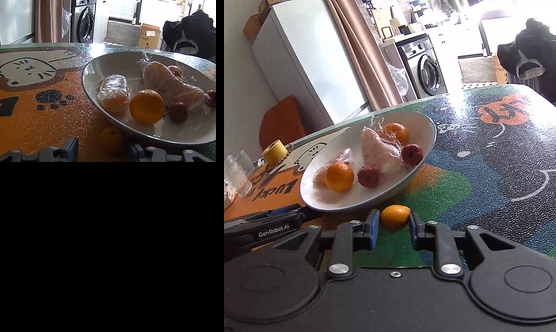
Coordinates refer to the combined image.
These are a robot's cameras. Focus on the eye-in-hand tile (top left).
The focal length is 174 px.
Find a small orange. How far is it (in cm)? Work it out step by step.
Pixel: (112, 140)
Endpoints: (100, 140), (124, 140)
Span in the image = 124 - 100 = 24 px
Physical span ≈ 2.3 cm
Depth = focal length · physical span / span in the image = 174 · 2.3 / 24 = 16.7 cm
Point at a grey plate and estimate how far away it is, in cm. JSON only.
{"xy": [201, 128], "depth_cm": 18.7}
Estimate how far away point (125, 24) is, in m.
2.506
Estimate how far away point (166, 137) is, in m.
0.180
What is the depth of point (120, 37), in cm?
264.6
